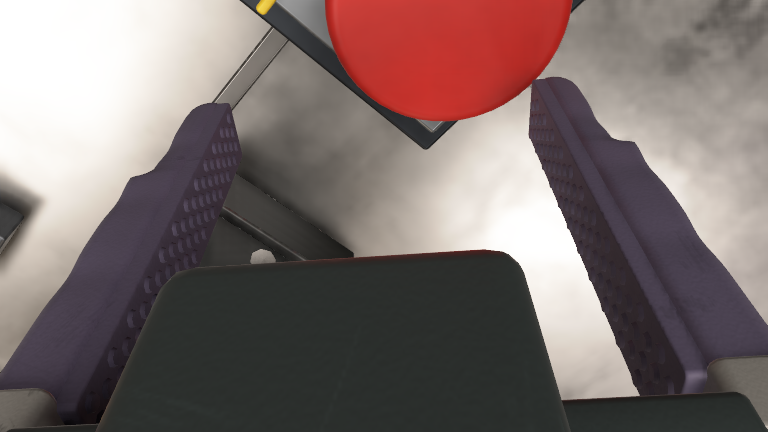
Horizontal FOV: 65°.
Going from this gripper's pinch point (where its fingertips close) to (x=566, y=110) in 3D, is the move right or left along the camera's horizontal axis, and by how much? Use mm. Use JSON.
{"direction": "right", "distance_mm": 44}

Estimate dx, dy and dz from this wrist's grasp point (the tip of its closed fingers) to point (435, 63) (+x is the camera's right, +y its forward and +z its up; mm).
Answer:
(15, 4, 16)

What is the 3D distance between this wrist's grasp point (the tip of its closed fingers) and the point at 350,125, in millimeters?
142

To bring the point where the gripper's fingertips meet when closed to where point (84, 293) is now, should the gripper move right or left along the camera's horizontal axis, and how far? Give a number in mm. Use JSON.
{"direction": "left", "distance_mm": 49}

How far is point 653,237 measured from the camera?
100 mm

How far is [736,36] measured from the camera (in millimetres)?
283

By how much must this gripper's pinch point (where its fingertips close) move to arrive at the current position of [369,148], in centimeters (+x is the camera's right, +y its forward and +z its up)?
(-0.7, 14.7, 0.8)

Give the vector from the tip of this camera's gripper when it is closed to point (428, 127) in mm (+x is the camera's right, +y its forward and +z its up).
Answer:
(18, 69, 8)

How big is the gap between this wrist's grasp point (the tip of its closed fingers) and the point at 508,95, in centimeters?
4.0

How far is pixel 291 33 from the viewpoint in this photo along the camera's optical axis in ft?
0.727

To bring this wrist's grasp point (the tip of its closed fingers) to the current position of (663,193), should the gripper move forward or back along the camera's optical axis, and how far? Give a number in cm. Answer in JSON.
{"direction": "back", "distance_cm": 5.6}

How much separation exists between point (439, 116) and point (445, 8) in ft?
0.105

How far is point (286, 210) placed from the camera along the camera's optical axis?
330 mm

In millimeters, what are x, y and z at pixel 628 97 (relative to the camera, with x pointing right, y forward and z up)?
(122, 300, 59)

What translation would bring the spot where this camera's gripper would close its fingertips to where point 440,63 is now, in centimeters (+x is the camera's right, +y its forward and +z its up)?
(1.7, 0.4, 1.6)

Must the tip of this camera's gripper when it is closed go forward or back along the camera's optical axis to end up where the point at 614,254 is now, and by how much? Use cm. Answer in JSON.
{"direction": "back", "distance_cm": 6.4}

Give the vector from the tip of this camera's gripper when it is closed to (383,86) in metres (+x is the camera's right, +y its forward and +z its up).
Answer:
(0.001, 0.008, 0.011)

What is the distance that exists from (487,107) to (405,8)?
0.038 meters

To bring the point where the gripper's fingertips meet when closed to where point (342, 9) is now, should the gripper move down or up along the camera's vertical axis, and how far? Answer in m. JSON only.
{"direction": "up", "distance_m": 0.029}

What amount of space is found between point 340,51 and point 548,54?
5.9cm
